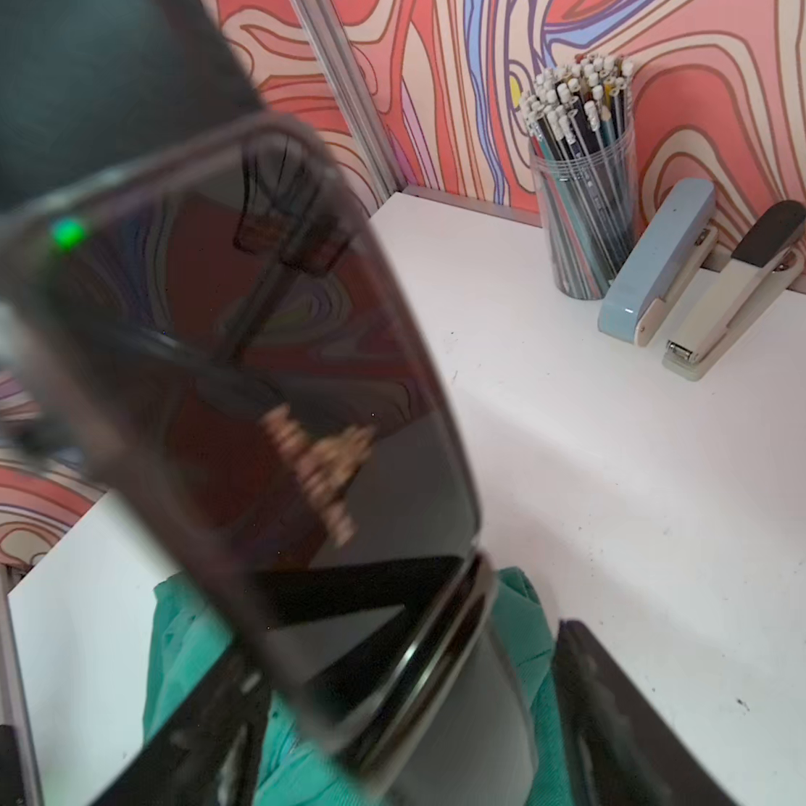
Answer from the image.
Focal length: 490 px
Determine the left-right offset of the pencil cup at x=583, y=185 from the fingertips. (Unit: mm) Right by 135 millimetres
Given the gripper's current pointing direction, how far ahead of the fingertips is the pencil cup at x=583, y=185 in mm? Approx. 367 millimetres
How far forward until the jaws are level with the blue stapler at x=675, y=246 in mm? Approx. 363 millimetres
side-to-side offset of the blue stapler at x=675, y=246 from fingertips
(Unit: mm) Right by 221 millimetres
